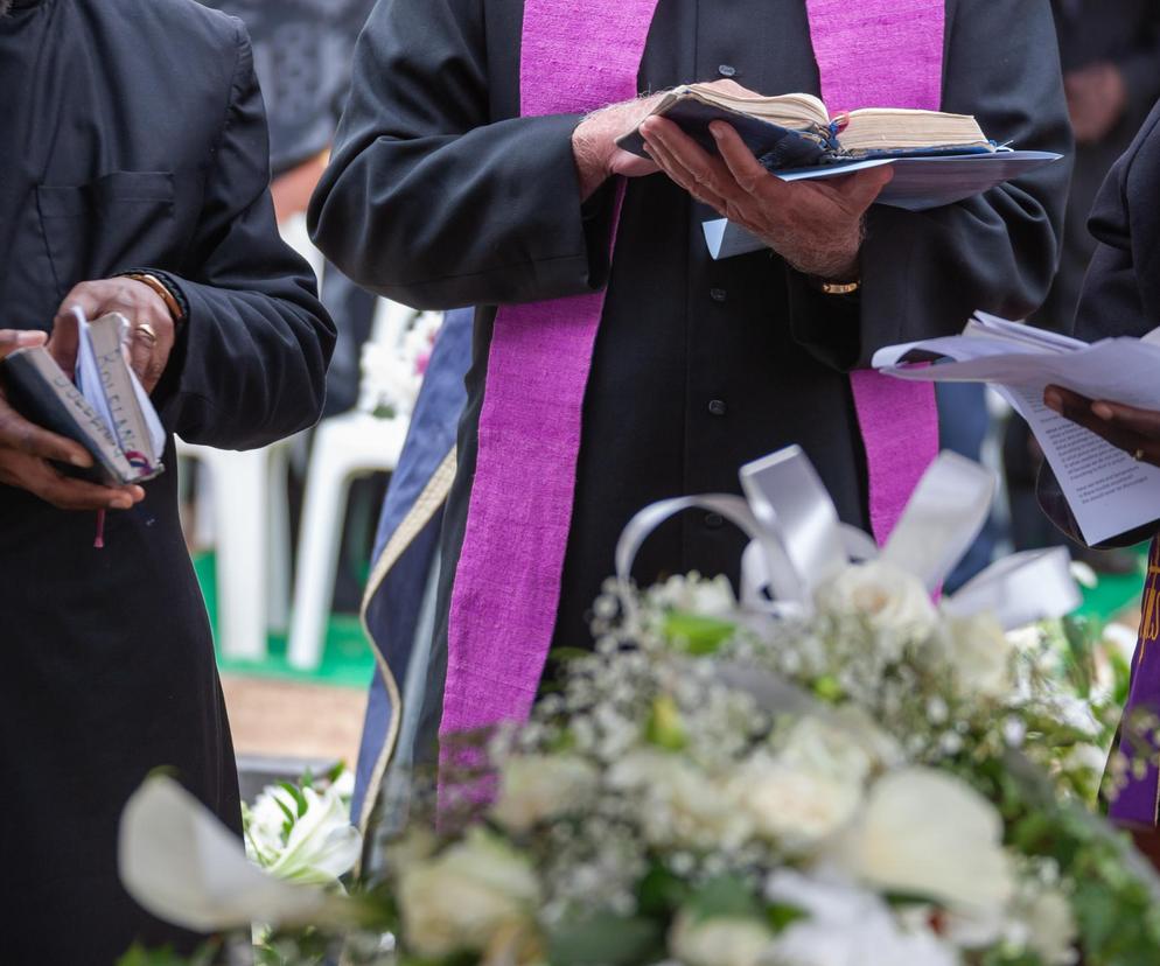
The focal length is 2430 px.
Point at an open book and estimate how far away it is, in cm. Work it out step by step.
Pixel: (847, 151)
Edge pixels: (627, 133), (1057, 158)
Apparent size = sqrt((1057 - 627)^2 + (158 - 133)^2) = 431 px
Real size ≈ 31.2 cm
Distance from the camera = focal length * real size / apparent size = 2430 * 31.2 / 431 = 175.9 cm
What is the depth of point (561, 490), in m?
1.944
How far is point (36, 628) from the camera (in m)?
1.835
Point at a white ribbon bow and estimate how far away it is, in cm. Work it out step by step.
Pixel: (833, 544)
Edge pixels: (641, 512), (1068, 565)
Apparent size = sqrt((1068 - 641)^2 + (565 - 512)^2) = 430 px
Real size ≈ 24.0 cm
Distance from the camera = focal length * real size / apparent size = 2430 * 24.0 / 430 = 135.6 cm
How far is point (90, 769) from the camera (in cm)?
184.6
